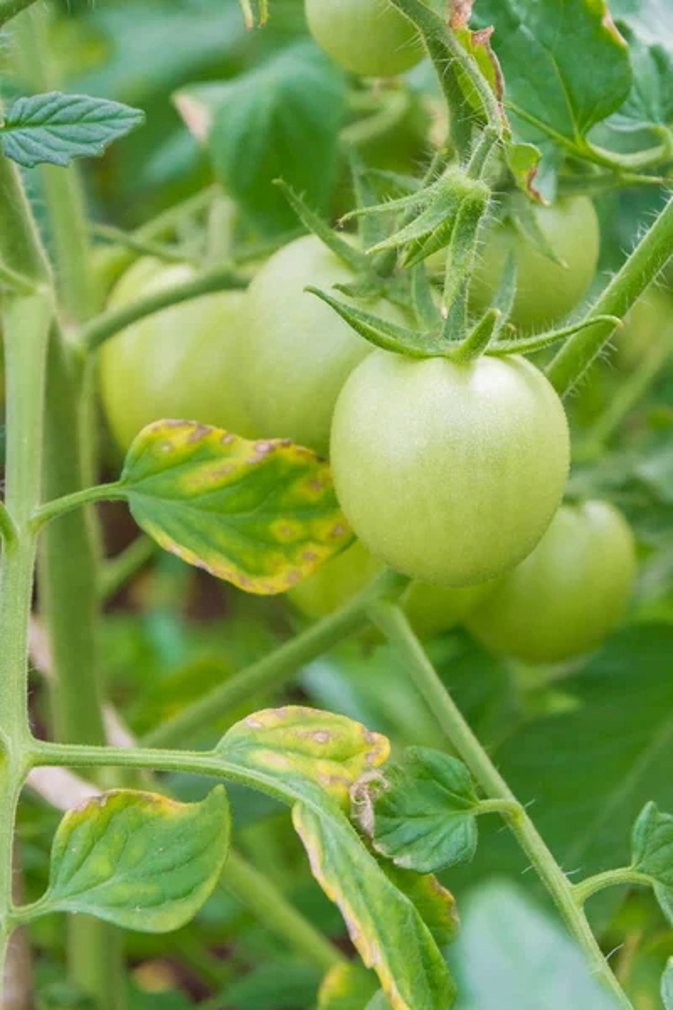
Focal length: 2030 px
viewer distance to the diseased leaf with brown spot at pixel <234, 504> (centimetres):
50.2
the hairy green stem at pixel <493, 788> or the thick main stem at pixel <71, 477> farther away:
thick main stem
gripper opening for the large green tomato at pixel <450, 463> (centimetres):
5.4
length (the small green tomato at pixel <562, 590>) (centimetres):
5.8
